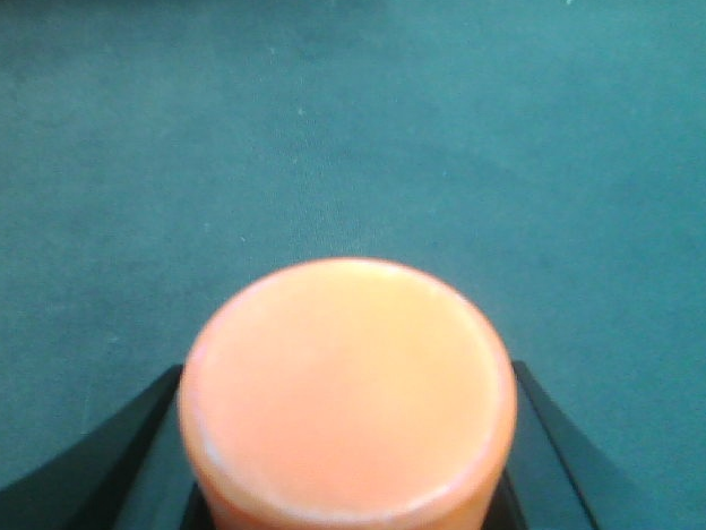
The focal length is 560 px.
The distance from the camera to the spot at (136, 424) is nine centimetres.
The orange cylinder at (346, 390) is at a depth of eight centimetres.
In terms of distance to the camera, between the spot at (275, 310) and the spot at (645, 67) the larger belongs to the spot at (645, 67).
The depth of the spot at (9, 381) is forty-two centimetres.
